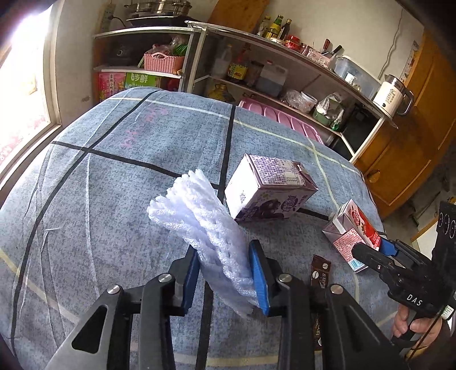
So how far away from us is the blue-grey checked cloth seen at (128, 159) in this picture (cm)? 16.3 cm
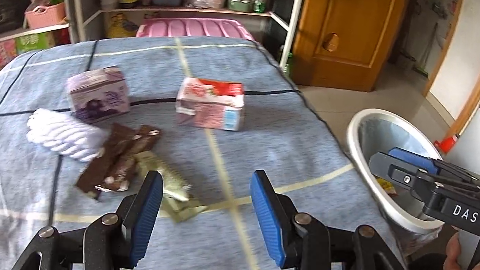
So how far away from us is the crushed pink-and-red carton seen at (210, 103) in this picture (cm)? 24.1 cm
